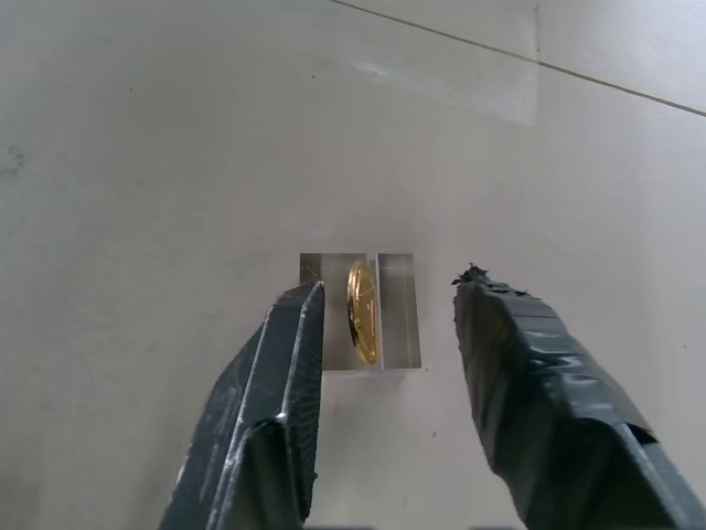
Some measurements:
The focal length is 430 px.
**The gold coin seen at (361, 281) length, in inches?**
It measures roughly 1.2 inches.

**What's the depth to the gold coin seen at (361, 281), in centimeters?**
I'd estimate 12.9 centimeters.

